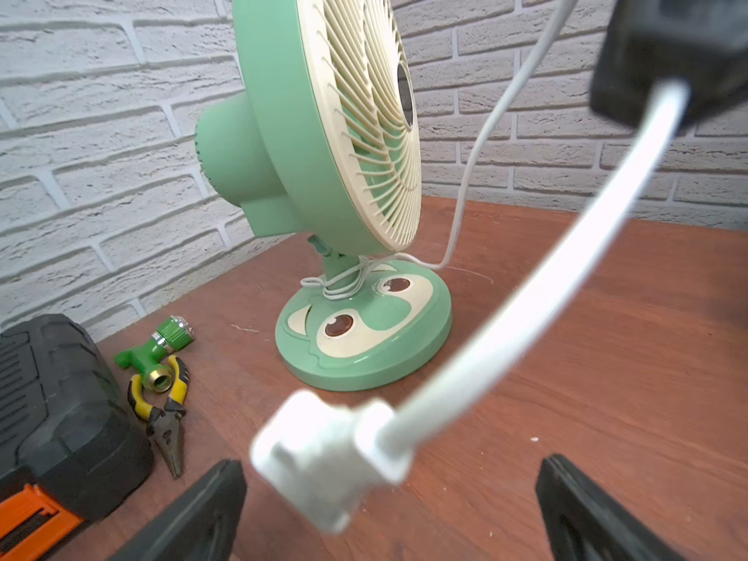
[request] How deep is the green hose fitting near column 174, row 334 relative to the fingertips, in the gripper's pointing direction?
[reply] approx. 25.7cm
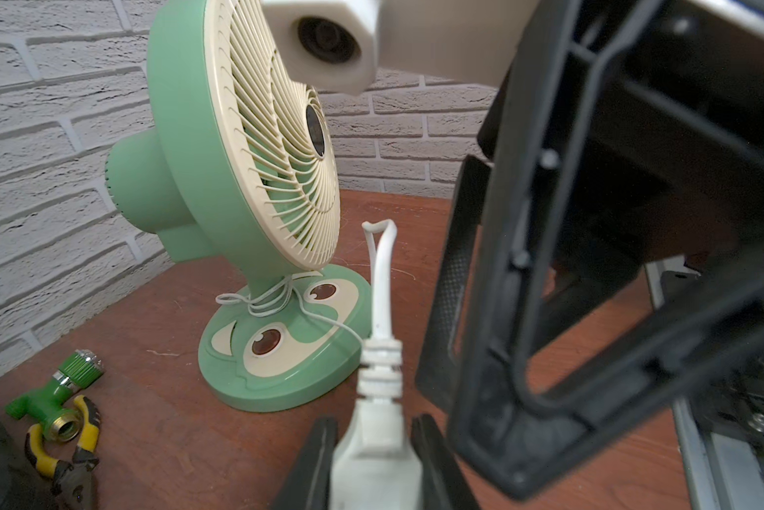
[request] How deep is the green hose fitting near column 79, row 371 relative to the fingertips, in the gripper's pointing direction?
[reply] approx. 20.2cm
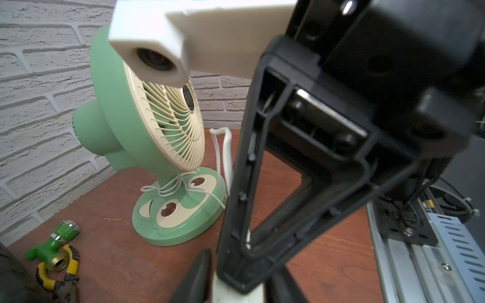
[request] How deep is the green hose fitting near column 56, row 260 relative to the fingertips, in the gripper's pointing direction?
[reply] approx. 12.6cm
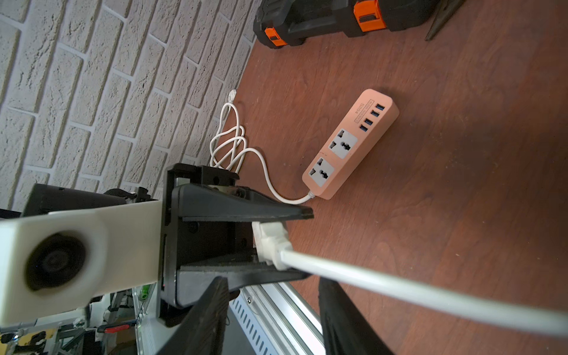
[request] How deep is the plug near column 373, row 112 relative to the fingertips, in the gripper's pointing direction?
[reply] approx. 21.5cm
